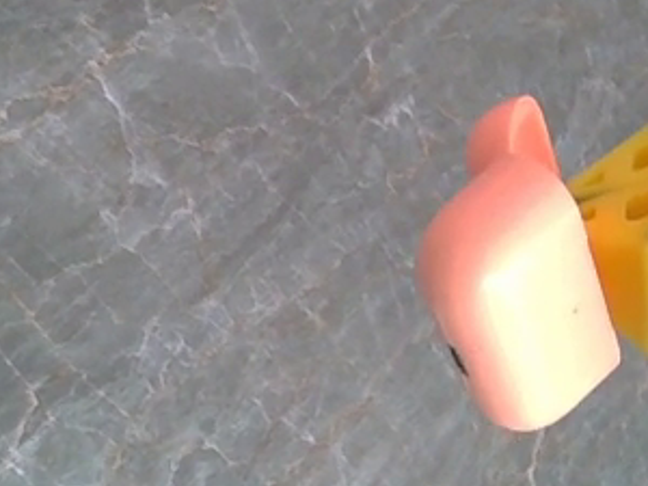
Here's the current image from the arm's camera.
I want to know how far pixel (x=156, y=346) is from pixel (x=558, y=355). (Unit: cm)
16.4 cm
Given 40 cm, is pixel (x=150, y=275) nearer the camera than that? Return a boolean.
True
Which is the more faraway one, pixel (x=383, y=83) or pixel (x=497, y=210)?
Pixel (x=383, y=83)
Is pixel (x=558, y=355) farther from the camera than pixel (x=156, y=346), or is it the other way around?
Pixel (x=156, y=346)
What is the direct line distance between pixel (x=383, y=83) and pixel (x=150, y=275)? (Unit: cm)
15.3 cm
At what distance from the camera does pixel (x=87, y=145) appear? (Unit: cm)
28.7 cm
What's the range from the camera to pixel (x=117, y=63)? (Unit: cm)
29.8 cm
